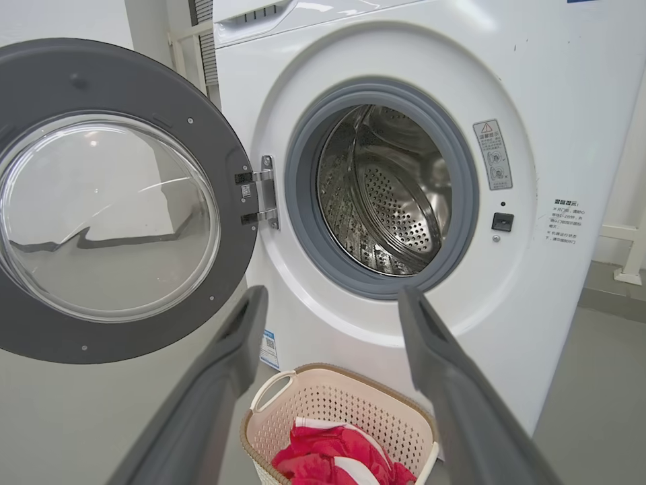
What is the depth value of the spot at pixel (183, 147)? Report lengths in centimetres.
It's 46.4 cm away.

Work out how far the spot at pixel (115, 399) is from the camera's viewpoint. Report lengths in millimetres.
The depth is 708 mm.

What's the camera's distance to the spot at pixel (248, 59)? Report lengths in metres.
0.507 m or so.

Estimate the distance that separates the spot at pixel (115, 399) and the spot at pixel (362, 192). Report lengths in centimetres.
71.9 cm or so.

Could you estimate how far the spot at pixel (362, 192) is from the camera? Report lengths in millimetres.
Somewhere near 790 mm.

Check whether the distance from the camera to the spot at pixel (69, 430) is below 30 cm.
No.

